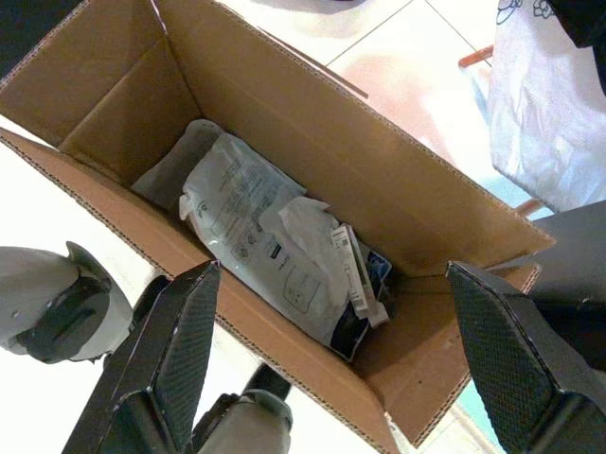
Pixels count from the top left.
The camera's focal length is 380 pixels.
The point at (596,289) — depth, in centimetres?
25.7 cm or so.
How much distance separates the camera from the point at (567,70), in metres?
0.440 m, roughly.
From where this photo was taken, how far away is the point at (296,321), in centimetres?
Maybe 54.2 cm.
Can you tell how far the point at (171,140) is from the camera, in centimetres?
It's about 57.3 cm away.
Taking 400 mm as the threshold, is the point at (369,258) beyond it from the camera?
Yes
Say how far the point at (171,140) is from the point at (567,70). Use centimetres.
Approximately 52.7 cm.
